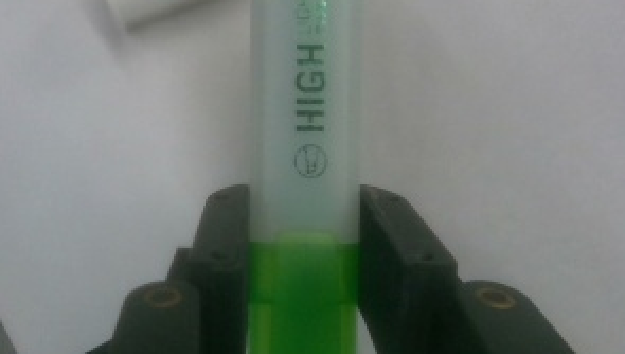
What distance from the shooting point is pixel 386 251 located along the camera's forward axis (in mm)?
77

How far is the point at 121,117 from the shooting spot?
14.5 centimetres

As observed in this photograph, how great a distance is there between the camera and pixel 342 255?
0.081m

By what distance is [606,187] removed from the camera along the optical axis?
15.7cm

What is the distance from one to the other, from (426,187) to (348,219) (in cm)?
7.4

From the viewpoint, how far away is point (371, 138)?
15.3cm

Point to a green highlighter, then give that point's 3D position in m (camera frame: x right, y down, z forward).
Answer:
[306,96], at (-0.001, -0.014, 0.082)

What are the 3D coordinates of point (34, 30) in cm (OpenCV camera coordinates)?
(-9.5, -5.0, 14.9)

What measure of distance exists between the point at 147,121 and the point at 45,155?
34 mm

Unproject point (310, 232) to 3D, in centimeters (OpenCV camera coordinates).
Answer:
(-0.1, 1.0, 8.1)

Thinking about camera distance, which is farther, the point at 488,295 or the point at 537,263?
the point at 537,263

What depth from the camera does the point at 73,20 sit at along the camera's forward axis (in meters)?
0.151

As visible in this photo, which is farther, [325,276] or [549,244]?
[549,244]

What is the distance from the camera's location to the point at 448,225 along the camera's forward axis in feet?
0.488

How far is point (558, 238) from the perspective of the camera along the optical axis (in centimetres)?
15.2

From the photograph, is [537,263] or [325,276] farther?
[537,263]

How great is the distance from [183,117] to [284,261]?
0.277 feet

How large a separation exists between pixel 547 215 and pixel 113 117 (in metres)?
0.142
